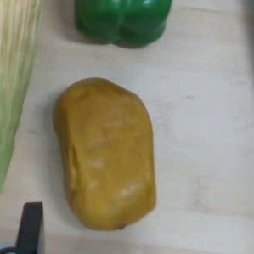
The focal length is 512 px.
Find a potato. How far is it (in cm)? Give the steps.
Position in the image: (107, 152)
Opposite edges: (94, 78), (121, 228)
Size in the image = √((121 - 94)² + (228 - 78)²) = 152 px
Actual size ≈ 9.1 cm
Depth = focal length · actual size / size in the image = 512 · 9.1 / 152 = 30.7 cm
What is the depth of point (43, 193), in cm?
32.6
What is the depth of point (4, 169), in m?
0.300
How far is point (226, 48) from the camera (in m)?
0.358
